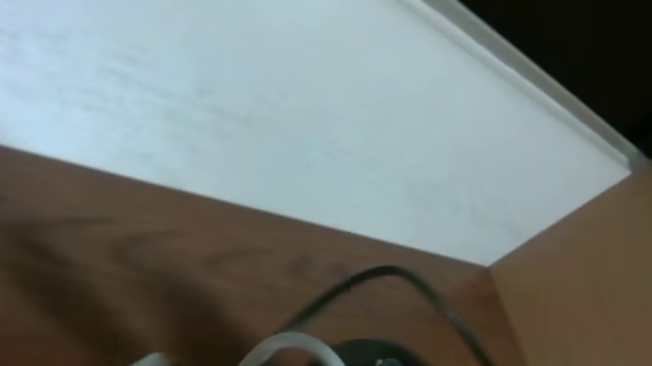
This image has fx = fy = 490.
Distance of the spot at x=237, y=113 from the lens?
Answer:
About 0.567m.
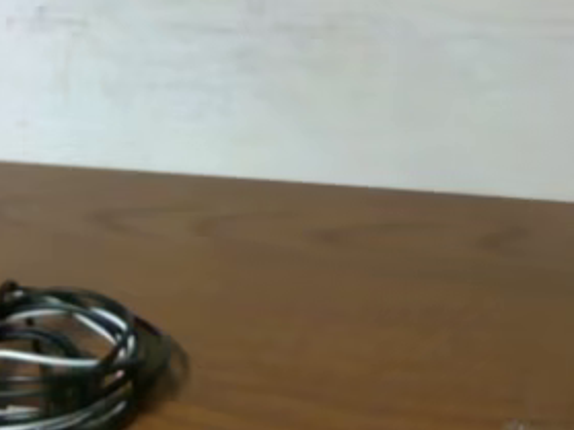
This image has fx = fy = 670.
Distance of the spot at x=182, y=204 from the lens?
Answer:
About 0.621m.
